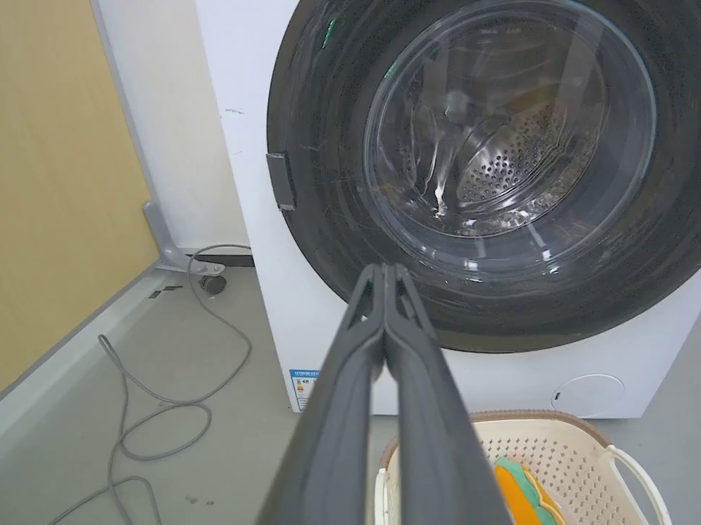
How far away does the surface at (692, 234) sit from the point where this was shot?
about 328 mm
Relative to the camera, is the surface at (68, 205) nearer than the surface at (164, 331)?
yes
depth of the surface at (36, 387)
about 788 mm
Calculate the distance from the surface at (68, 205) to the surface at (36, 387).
about 386 mm
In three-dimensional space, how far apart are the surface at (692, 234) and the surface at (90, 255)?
about 1111 mm
